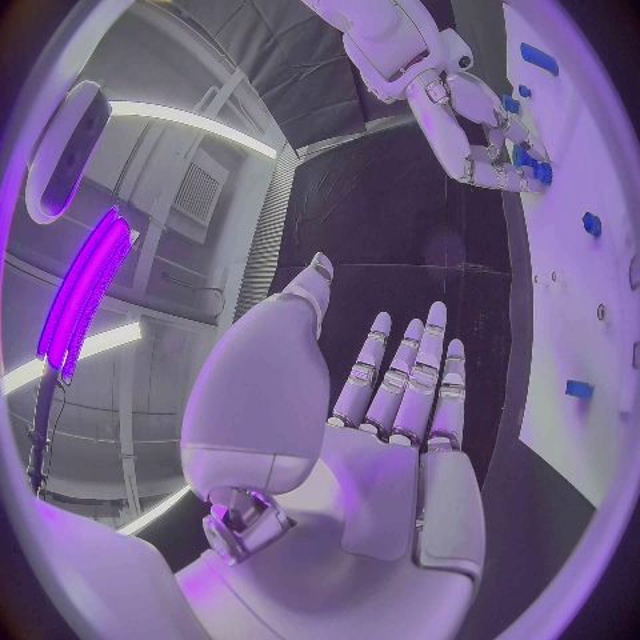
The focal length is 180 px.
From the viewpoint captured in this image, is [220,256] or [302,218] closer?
[302,218]

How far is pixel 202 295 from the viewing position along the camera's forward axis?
173.3 cm

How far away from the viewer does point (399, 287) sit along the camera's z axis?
70.6cm

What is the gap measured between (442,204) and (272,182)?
4.832 feet

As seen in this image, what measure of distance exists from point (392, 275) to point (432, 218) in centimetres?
28.4

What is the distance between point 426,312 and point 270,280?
1.018 meters

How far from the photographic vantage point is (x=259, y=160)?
1692 mm

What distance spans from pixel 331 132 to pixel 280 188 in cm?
58.3

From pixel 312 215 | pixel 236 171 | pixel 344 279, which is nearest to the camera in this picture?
pixel 344 279

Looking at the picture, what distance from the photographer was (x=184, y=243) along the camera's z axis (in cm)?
153.5

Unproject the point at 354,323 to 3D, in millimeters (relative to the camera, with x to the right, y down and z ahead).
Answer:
(142, 7, 801)

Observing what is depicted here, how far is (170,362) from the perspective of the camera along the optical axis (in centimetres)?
133.0

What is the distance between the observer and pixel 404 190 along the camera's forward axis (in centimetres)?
74.9

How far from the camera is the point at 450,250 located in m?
0.598

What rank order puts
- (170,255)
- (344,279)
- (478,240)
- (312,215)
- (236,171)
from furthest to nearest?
(236,171), (170,255), (312,215), (344,279), (478,240)

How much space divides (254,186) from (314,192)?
102.6 centimetres

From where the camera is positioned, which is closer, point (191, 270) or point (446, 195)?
point (446, 195)

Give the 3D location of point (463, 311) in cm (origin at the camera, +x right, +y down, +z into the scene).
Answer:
(50.0, -2.9, 52.3)

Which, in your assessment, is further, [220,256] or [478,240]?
[220,256]

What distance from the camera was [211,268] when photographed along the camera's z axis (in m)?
1.739

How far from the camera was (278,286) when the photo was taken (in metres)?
1.170

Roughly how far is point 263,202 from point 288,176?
325mm

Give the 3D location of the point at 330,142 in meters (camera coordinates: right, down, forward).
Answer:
(0.058, -1.096, 1.116)
